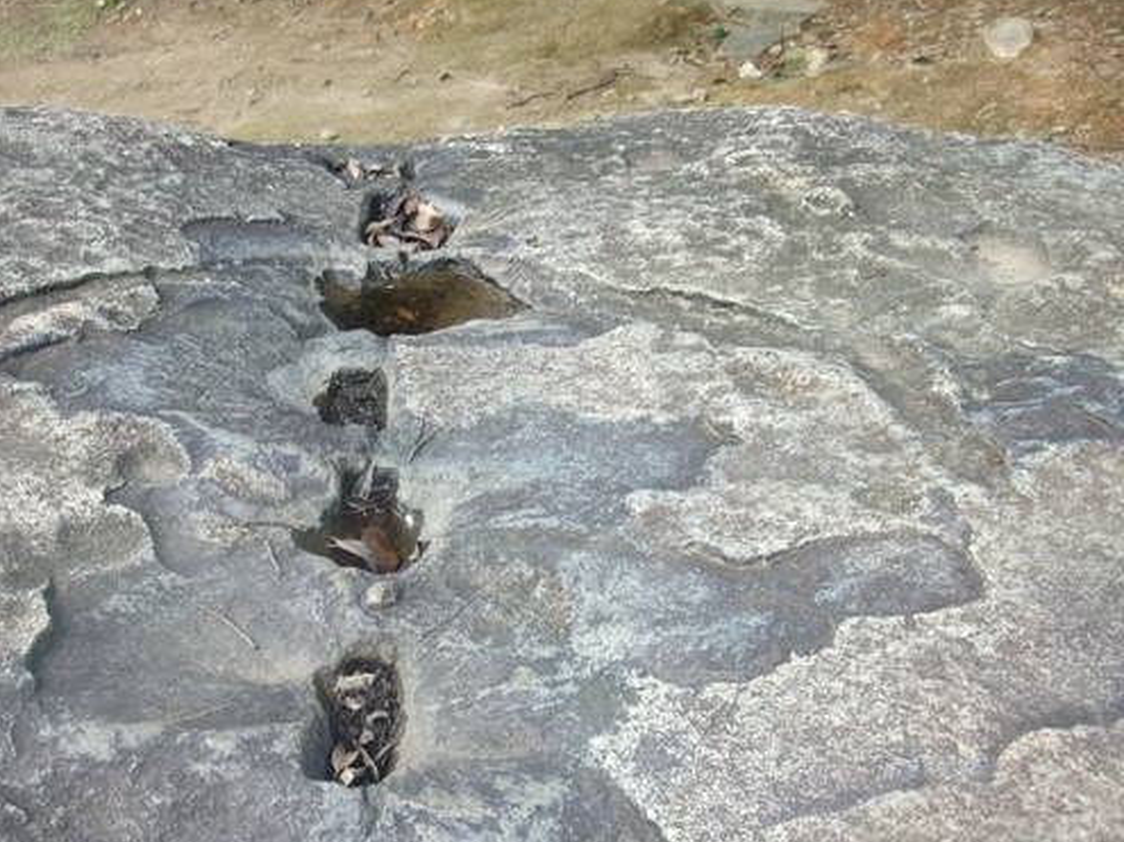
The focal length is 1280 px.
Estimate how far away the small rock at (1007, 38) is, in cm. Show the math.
Opposite edges: (980, 34), (1034, 34)
Real size ≈ 25.5 cm
Apparent size = 1034 - 980 = 54 px
Depth = focal length · real size / apparent size = 1280 · 25.5 / 54 = 604.4 cm
